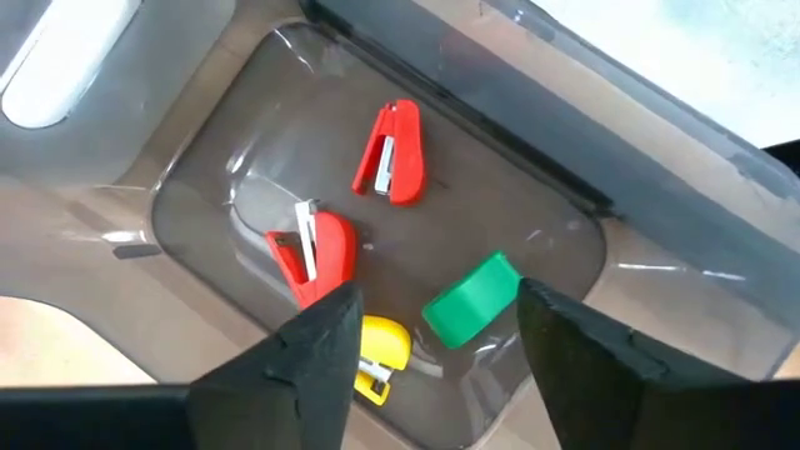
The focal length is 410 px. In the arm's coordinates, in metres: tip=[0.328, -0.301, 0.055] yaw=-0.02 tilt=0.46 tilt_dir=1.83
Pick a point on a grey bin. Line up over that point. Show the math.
Grey bin: at (224, 149)
Where the gripper would land: (449, 284)
Gap right in the image ≈ -0.098 m
Gap up in the image ≈ 0.056 m
Image right, in the arm's axes = (cos(yaw), sin(yaw)) = (cos(-0.02), sin(-0.02)) = (1.000, -0.020)
Image up, in the arm's axes = (-sin(yaw), cos(yaw)) = (0.020, 1.000)
Move = gap right × image right + gap up × image up = -0.098 × (1.000, -0.020) + 0.056 × (0.020, 1.000) = (-0.097, 0.058) m
Target = tip + move = (0.328, -0.301) + (-0.097, 0.058) = (0.231, -0.243) m
Distance to move = √((-0.097)² + 0.058²) = 0.113 m
Lined up before the move (within 0.02 m)? 0.113 ≥ 0.02, so no
